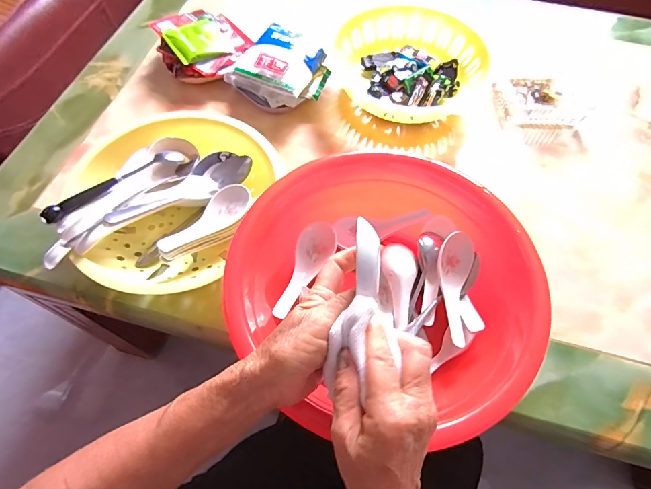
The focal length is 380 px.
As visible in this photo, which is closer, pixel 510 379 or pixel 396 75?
pixel 510 379

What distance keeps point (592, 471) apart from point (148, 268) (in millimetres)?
966

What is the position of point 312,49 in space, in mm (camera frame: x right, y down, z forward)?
(-20, -302, 606)

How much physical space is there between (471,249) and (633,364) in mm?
217

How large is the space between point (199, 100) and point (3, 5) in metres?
0.63

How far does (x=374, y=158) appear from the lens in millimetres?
438

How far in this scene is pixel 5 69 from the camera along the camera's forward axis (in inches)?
33.89

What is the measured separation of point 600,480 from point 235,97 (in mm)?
1037

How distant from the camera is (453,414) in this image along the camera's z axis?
1.066 ft

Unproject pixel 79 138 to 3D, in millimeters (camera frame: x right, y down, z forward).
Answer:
(-368, -158, 575)

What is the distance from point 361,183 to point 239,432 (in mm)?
292

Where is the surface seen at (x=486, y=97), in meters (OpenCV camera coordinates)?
(0.265, -0.241, 0.642)

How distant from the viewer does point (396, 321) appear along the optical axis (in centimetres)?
41.4

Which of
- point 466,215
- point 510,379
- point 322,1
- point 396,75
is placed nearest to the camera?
point 510,379

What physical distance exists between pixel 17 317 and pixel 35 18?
2.328ft

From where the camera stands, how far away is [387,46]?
2.151 feet

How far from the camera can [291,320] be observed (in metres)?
0.28

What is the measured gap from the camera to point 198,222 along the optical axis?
0.46 meters

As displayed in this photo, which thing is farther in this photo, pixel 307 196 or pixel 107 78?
pixel 107 78

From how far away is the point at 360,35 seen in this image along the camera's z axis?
0.64m

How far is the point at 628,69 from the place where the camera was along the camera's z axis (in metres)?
0.68

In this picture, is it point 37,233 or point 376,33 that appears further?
point 376,33

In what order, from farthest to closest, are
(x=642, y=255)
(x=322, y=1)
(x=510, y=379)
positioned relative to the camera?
(x=322, y=1)
(x=642, y=255)
(x=510, y=379)
